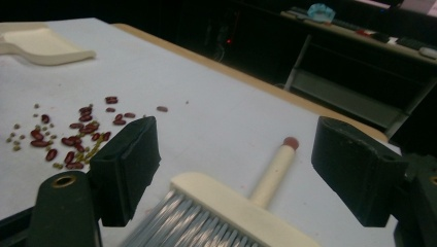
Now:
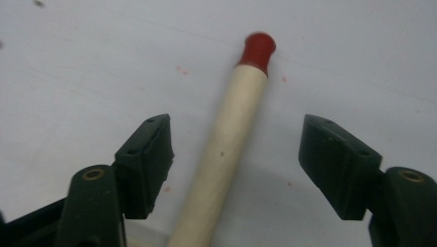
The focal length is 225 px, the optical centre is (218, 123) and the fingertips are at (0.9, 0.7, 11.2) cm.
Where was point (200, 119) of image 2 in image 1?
[259, 164]
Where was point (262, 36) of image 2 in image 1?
[293, 137]
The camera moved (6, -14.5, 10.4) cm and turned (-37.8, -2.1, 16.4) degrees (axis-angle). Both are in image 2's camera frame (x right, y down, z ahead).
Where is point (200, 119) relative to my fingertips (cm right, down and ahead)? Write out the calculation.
Same point in image 1: (259, 164)
Lens distortion: small
With the camera's turn undone = (259, 164) rotated by (37.8, 2.1, -16.4) degrees = (261, -10)
Shift in y = -10 - 119 = -129 px
Pixels from centre = -10 - 123 = -133 px
Depth = (focal length * move down - pixels from centre * move ahead) / shift = (225 * (-14.5) - (-133) * 10.4) / (-129) = (-3262.5 - (-1383.2)) / (-129) = -1879.3 / (-129) = 14.6 cm
Right of the camera = (x - centre x) * depth / focal length = (200 - 218) * 14.6 / 225 = -1.2 cm
Down from the camera = (y - centre y) * depth / focal length = (119 - 123) * 14.6 / 225 = -0.3 cm
From the fingertips = (right, down, depth) - fingertips = (-1.2, -0.3, 14.6) - (0.9, 0.7, 11.2) = (-2.1, -1.0, 3.4) cm
Between the fingers? no
